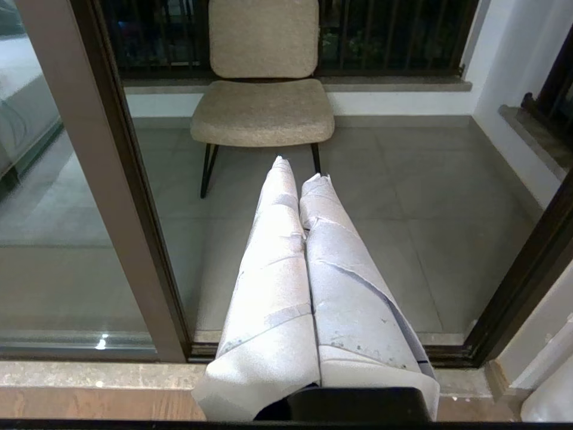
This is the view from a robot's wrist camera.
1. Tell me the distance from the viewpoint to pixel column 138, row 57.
2.15 m
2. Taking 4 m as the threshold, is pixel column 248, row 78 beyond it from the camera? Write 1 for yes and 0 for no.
0
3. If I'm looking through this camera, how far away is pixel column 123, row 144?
0.66 m
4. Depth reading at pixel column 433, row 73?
2.17 m
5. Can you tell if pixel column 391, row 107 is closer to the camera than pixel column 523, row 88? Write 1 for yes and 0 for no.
0
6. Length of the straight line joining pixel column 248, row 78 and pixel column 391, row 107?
0.84 m
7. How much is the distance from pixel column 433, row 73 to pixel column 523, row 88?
0.47 m
